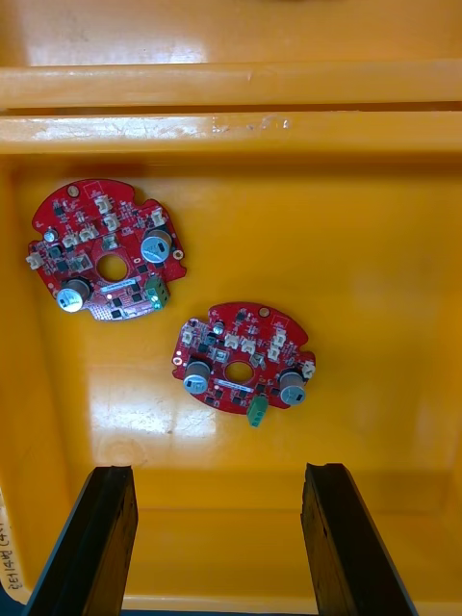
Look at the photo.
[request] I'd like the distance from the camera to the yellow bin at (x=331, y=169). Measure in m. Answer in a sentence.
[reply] The yellow bin at (x=331, y=169) lies at roughly 0.219 m from the camera.
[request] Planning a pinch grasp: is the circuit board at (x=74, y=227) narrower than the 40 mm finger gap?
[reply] No
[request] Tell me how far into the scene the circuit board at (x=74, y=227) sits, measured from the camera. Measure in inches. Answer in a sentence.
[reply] Seen from the camera, the circuit board at (x=74, y=227) lies at a depth of 8.7 in.
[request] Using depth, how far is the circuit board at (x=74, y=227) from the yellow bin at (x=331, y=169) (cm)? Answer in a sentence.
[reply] Taking depth into account, the circuit board at (x=74, y=227) and the yellow bin at (x=331, y=169) are 15.4 cm apart.
